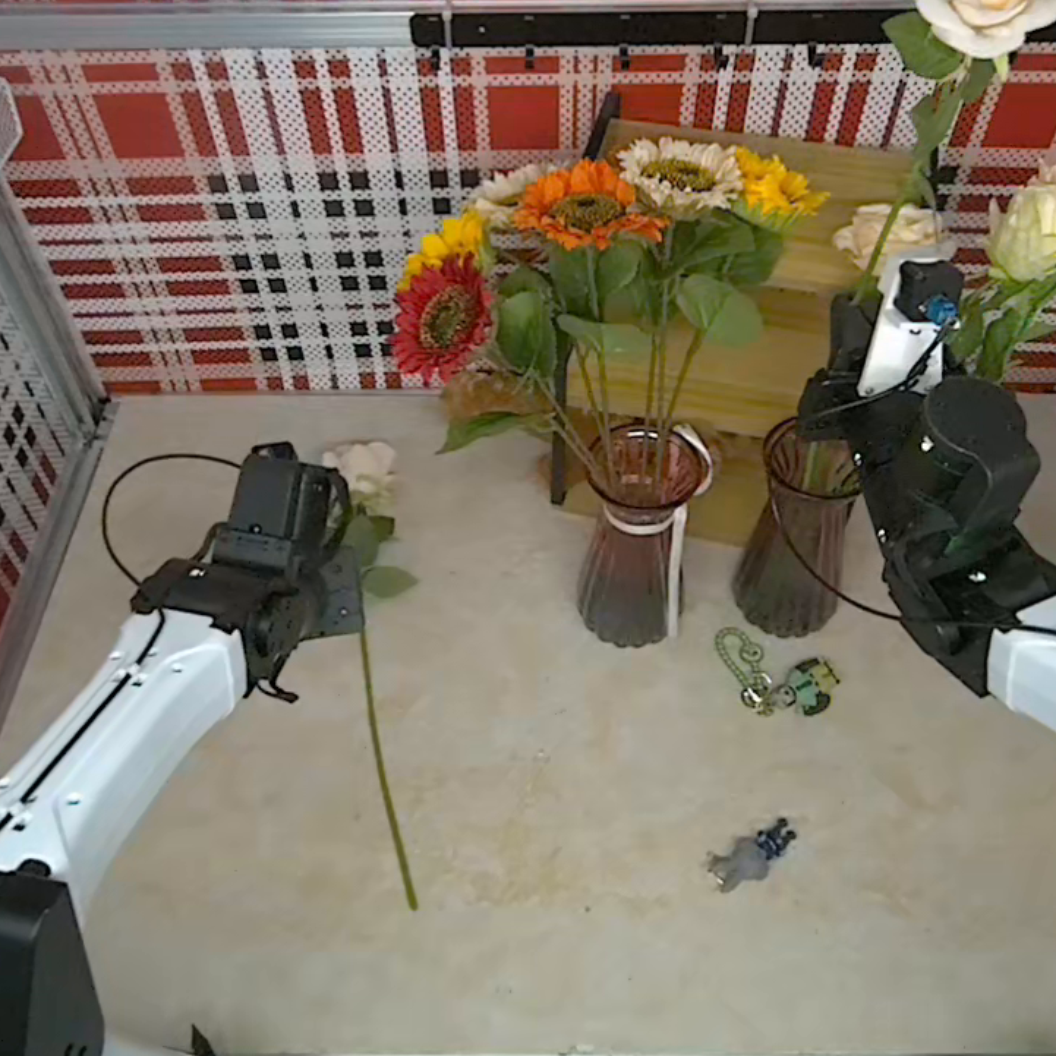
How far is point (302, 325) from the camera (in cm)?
123.4
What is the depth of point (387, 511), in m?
1.132
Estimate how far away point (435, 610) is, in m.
1.061
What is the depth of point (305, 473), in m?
0.690
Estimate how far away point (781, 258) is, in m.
0.856
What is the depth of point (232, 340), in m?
1.248
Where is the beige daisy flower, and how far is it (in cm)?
(693, 183), 75.0 cm
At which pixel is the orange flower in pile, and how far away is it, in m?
(582, 210), 0.752 m
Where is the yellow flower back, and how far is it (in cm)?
(465, 230), 75.4 cm
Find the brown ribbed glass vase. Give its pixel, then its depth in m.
(784, 586), 0.985 m
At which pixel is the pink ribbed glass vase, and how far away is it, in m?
(646, 476), 0.942 m
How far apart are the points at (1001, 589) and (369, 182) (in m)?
0.737
